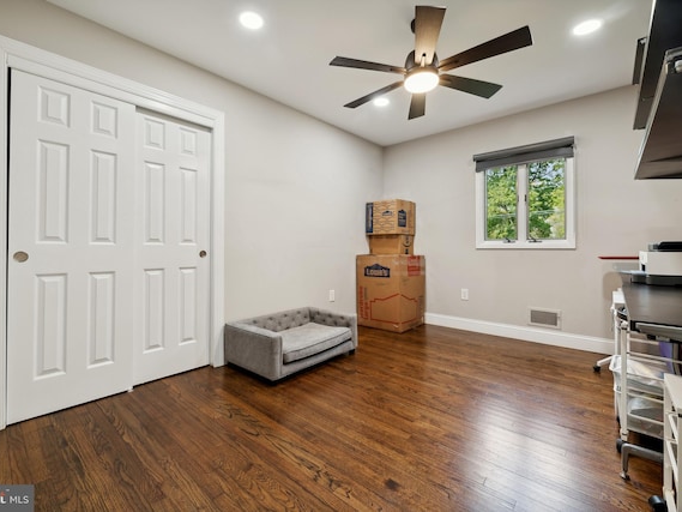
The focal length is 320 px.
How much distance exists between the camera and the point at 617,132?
3.11m

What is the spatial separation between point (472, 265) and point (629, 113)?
6.79ft

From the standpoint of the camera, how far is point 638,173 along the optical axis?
163 cm

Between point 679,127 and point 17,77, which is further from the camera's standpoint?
point 17,77

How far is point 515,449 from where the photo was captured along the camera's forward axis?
1670 mm

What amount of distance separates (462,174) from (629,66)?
5.65ft

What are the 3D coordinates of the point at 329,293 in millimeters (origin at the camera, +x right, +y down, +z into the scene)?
(-155, 466, 3963)

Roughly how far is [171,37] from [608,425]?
3.85 meters

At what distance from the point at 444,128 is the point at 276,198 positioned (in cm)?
242

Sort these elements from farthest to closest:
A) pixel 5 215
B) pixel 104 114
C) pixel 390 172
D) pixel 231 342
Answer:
pixel 390 172 > pixel 231 342 > pixel 104 114 > pixel 5 215

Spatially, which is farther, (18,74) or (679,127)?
(18,74)

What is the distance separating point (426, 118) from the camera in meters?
3.76

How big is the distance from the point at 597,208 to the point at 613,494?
2.79m

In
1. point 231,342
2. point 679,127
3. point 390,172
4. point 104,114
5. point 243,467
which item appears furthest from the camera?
point 390,172

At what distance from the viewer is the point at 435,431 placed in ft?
5.98

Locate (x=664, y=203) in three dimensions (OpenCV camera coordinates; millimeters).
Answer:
(2927, -478, 2922)

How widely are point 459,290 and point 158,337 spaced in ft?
11.3

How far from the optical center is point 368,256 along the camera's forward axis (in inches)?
168

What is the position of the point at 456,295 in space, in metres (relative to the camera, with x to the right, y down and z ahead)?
(1.51, 0.52, 4.17)

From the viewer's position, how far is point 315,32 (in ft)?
7.46

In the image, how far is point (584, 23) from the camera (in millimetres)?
2187

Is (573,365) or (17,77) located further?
(573,365)

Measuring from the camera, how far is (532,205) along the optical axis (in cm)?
366
